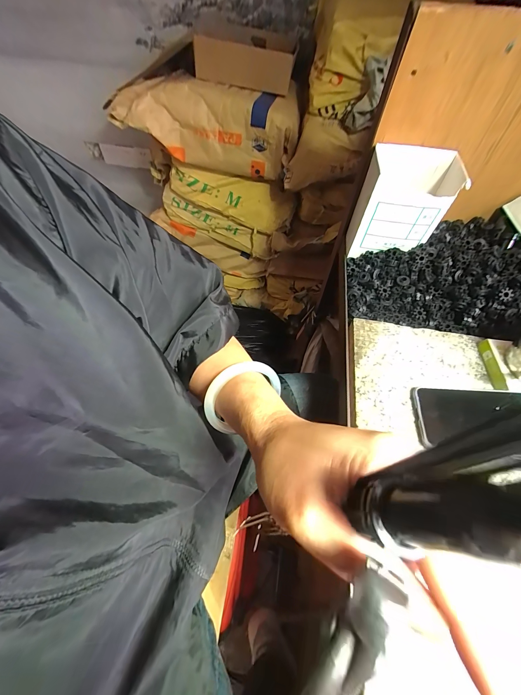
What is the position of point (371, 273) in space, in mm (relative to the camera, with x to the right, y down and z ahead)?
(182, -122, 443)

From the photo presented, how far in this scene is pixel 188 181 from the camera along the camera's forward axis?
0.941 m

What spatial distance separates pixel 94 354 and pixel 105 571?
0.483 feet

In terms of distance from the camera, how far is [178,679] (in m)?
0.317

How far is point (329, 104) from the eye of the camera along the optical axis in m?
0.745

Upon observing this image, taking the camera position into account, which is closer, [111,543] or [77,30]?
[111,543]

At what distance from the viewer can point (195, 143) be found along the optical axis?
2.684ft

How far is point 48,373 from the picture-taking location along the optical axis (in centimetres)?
13.6

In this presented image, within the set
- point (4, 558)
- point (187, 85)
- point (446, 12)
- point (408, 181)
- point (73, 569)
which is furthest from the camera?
point (187, 85)

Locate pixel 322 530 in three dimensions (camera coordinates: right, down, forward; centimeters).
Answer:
(2.6, 7.6, 11.2)

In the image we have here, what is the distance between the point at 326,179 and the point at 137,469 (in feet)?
2.924

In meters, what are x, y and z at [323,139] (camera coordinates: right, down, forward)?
(0.185, -0.613, 0.794)

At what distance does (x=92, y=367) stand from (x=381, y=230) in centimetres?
44.8

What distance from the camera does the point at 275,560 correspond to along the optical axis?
2.816ft

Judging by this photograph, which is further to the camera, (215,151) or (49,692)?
(215,151)

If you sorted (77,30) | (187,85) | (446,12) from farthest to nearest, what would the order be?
(77,30)
(187,85)
(446,12)

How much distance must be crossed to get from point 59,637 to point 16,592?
0.066m

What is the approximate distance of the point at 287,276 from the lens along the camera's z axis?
122.8cm

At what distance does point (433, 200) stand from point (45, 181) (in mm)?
447

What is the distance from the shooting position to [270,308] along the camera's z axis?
4.377 feet

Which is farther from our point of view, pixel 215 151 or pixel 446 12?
pixel 215 151

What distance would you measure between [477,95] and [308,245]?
687mm

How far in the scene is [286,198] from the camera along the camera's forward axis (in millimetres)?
936
